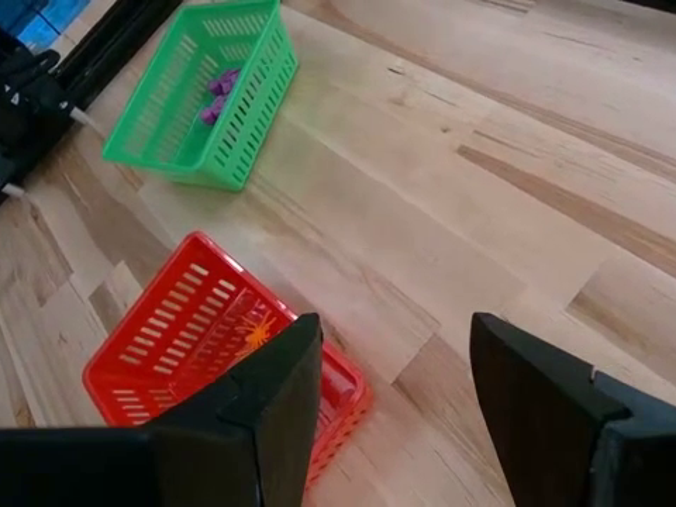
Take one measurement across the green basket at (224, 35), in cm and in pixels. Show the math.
True size ≈ 11.2 cm
Opposite edges: (151, 62), (273, 117)
Apparent size = √((273 − 151)² + (117 − 62)²) = 134 px
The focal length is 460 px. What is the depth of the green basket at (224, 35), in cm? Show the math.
Distance = focal length × true size ÷ apparent size = 460 × 11.2 ÷ 134 = 38.4 cm
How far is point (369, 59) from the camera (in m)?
0.36
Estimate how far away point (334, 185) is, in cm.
32.4
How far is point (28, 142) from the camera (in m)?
0.48
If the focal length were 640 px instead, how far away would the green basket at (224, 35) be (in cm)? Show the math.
Distance = focal length × true size ÷ apparent size = 640 × 11.2 ÷ 134 = 53.5 cm
